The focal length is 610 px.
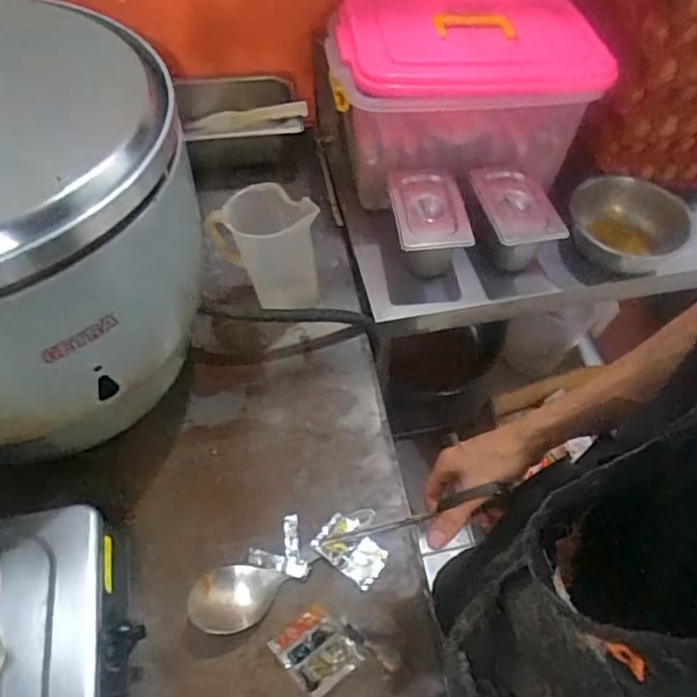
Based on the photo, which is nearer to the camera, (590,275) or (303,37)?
(590,275)

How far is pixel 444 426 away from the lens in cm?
142.0

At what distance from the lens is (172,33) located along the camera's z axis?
105.8 cm

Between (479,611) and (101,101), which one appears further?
(101,101)

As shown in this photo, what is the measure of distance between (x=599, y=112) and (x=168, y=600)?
3.006 feet

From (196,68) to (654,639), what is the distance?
1141 millimetres

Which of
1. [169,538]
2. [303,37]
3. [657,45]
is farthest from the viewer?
[303,37]

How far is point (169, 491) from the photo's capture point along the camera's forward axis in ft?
2.66

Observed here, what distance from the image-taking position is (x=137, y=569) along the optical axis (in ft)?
2.42

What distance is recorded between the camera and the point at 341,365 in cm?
90.7

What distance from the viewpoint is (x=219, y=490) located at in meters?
0.81

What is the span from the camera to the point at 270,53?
3.737 ft

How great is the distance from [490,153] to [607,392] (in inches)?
24.19

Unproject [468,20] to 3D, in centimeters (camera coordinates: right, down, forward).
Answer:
(20.1, -54.2, 100.7)

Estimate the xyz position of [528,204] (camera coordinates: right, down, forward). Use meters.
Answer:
(0.288, -0.230, 0.954)

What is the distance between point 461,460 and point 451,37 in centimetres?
73.6

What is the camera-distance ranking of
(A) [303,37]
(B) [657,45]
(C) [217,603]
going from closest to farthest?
(C) [217,603], (B) [657,45], (A) [303,37]

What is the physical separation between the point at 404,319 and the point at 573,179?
1.251 ft

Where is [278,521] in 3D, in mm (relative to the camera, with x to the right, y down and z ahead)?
(-89, 222, 780)

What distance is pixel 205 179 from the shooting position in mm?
1112

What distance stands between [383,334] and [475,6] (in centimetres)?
58.6

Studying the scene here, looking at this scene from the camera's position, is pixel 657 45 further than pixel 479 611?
Yes

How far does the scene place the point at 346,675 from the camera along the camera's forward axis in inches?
26.49
